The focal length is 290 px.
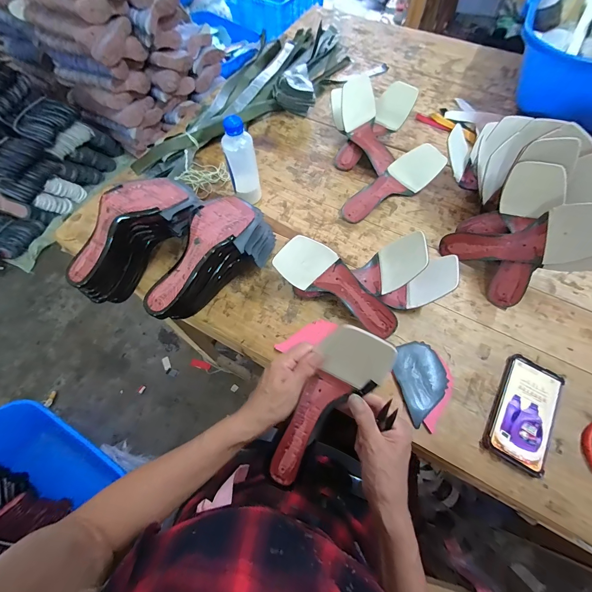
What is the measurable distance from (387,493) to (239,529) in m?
0.160

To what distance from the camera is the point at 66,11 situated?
1.172 meters

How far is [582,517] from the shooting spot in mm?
386

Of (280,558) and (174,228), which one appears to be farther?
(174,228)

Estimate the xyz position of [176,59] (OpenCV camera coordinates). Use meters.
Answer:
(-0.634, -1.254, 1.536)

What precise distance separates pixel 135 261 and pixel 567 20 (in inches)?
49.01

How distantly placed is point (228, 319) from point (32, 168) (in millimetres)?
1500

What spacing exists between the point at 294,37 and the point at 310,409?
1.162m

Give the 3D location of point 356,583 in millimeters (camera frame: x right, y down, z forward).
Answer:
(54, 253, 255)

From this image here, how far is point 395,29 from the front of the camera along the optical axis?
40.12 inches

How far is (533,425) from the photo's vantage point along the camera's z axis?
17.00 inches

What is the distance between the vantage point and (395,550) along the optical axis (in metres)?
0.308

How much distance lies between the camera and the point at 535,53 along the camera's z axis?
2.325 feet

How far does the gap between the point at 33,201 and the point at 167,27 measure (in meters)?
1.063

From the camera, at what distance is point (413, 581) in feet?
0.977

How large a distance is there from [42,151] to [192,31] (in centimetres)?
100.2

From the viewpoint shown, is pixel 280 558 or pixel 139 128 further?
pixel 139 128

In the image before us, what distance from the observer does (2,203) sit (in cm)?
133.9

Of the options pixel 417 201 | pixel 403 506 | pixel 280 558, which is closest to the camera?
pixel 280 558

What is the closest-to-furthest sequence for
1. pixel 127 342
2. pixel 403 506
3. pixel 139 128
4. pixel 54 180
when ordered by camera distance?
pixel 403 506 < pixel 127 342 < pixel 54 180 < pixel 139 128

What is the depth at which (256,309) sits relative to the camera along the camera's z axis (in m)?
0.530

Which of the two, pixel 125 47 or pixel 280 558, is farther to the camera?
pixel 125 47

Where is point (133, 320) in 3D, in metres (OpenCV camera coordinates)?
(-0.688, 0.103, 1.225)
